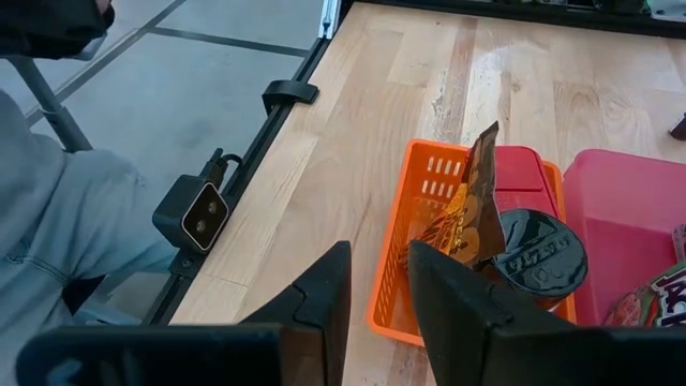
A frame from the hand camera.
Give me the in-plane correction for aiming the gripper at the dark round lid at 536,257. 7.4 cm to the right and 2.4 cm down
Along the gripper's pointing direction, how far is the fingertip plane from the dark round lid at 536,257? Approx. 3.7 cm
